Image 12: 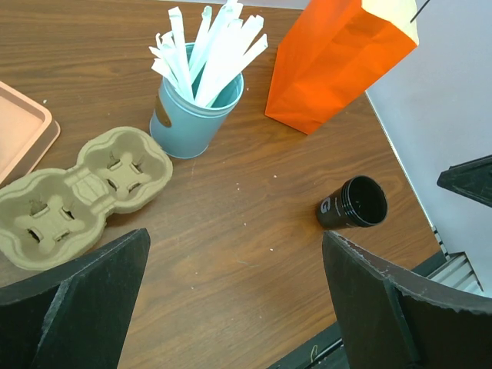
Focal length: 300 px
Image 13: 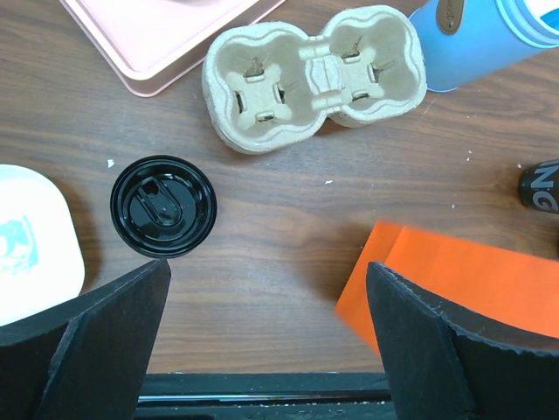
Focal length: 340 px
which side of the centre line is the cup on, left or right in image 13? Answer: right
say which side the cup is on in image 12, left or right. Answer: right
